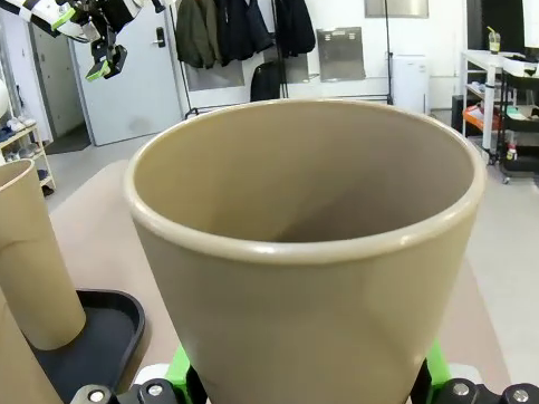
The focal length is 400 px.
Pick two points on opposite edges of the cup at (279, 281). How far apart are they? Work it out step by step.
Physical size ≈ 6.0 cm
Endpoints: (156, 281), (453, 281)
Size in the image = 453 - 156 = 297 px
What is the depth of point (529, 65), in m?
2.181
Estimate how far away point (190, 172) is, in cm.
10.9
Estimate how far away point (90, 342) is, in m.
0.319
